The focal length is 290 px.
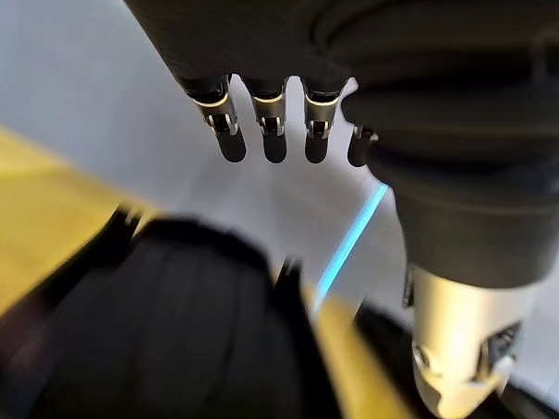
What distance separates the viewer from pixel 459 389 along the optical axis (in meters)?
0.07

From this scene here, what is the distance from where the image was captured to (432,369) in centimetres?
7.6

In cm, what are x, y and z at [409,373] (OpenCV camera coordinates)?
(11.5, 14.5, 24.5)

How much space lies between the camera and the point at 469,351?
2.70 inches

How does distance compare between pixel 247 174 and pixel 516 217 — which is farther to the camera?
pixel 247 174

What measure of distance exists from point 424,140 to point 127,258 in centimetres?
25.3

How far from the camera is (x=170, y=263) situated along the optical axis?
10.43 inches

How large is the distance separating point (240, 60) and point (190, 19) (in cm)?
1.6

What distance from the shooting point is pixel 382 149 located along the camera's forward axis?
0.215ft

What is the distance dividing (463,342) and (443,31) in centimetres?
6.8

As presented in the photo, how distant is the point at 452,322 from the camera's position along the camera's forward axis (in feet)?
0.22

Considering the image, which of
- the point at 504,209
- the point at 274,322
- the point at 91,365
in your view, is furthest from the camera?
the point at 274,322

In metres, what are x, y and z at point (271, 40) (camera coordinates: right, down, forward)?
(-0.002, -0.040, 0.071)

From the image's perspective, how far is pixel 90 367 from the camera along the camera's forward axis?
0.16 m

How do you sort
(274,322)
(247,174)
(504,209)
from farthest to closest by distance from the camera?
(247,174) → (274,322) → (504,209)

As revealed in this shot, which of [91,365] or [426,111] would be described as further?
[91,365]

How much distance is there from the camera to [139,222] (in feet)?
0.95

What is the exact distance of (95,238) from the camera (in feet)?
0.76

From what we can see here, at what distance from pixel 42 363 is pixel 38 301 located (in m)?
0.04

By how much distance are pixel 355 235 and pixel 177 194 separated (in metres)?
0.51

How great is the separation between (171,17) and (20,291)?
187mm

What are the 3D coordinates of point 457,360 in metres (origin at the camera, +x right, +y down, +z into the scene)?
(0.046, 0.039, 0.071)

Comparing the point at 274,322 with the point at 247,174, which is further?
the point at 247,174
